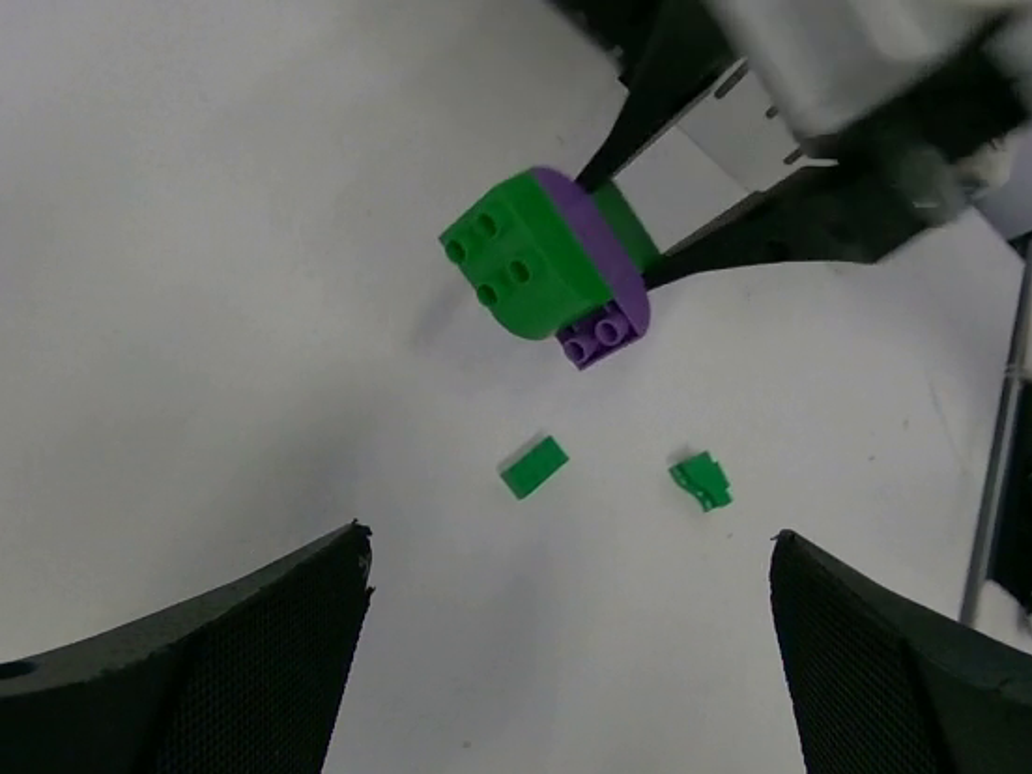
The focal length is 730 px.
If you scatter-plot the objects' pixel coordinates on matplotlib's default y-up axes without inverting them, which of the purple brick seen at (x=617, y=326) or the small green brick seen at (x=546, y=457) is plotted higher?
(a) the small green brick
(b) the purple brick
a
Would an on-camera flash light the purple brick seen at (x=617, y=326) less strongly than the small green brick seen at (x=546, y=457)?
(a) no
(b) yes
a
If y grows downward from the top of the photo, does the purple brick seen at (x=617, y=326) have a smaller y than the small green brick seen at (x=546, y=457)?
(a) no
(b) yes
b
Would the purple brick seen at (x=617, y=326) need a longer hook than the small green brick seen at (x=546, y=457) to pull it in to the camera?
(a) yes
(b) no
b
